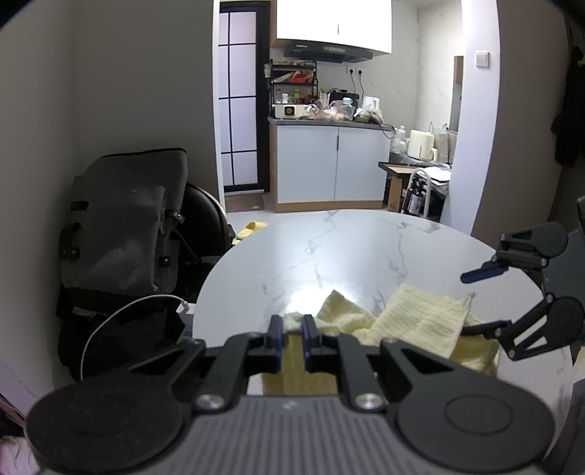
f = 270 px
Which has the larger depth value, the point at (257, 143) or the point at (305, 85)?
The point at (257, 143) is more distant.
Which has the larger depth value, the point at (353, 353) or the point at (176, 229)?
The point at (176, 229) is more distant.
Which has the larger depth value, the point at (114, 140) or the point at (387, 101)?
The point at (387, 101) is more distant.
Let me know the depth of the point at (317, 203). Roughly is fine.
About 225cm from the camera.
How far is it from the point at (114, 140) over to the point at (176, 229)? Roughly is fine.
39cm
